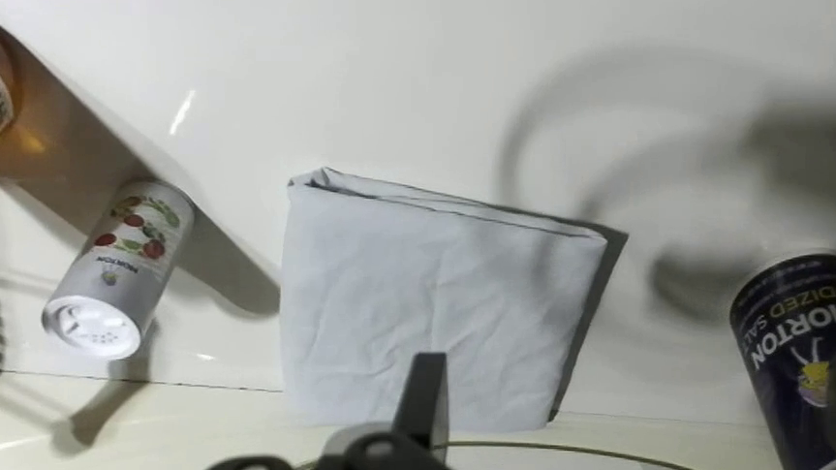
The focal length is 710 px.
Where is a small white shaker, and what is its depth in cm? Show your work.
Pixel: (121, 267)
Opposite edges: (77, 351), (178, 190)
Apparent size = √((178 − 77)² + (351 − 190)²) = 190 px
Actual size ≈ 9.4 cm
Depth = focal length × actual size / apparent size = 710 × 9.4 / 190 = 35.1 cm
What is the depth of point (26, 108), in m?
0.34
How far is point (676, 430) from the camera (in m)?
0.53
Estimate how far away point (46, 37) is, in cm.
31.4
